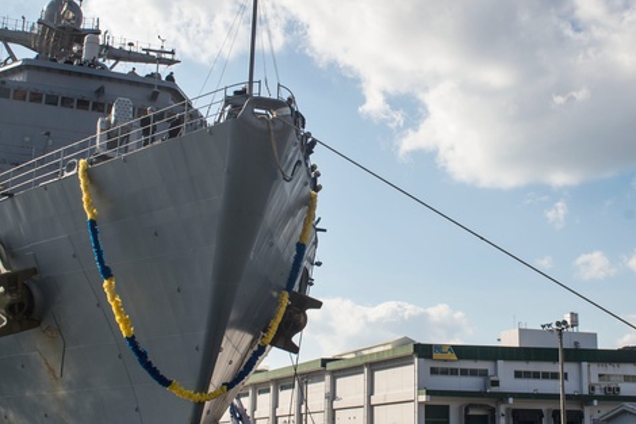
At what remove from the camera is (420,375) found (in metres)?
43.3

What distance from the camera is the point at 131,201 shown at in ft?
40.6

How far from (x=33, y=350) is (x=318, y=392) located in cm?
3919

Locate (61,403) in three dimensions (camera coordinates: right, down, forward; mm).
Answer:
(-3879, 2915, 13657)

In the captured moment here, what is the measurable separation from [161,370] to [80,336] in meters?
1.74

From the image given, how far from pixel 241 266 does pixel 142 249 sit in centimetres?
157

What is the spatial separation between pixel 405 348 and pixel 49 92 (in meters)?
26.3

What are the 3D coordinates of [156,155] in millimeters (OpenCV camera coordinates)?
(-2175, -771, 12029)

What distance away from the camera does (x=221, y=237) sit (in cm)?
1147

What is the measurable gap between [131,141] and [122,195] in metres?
0.81

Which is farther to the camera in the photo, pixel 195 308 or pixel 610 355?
pixel 610 355

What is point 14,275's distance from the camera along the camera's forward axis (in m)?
13.6

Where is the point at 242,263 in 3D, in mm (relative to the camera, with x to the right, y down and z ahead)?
(-984, 689, 11692)

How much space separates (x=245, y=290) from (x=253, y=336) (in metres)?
1.25

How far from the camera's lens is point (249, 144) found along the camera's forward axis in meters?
11.4

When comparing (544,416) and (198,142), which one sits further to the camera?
(544,416)

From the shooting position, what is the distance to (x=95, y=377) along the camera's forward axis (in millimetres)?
13008

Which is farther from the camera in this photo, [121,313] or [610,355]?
[610,355]

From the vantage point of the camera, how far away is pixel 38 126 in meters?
22.2

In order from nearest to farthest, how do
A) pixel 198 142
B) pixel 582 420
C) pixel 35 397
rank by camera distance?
pixel 198 142 → pixel 35 397 → pixel 582 420

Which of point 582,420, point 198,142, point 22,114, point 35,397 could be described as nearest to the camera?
point 198,142

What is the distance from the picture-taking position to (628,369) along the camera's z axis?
45.9m

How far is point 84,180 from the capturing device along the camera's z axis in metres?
12.6
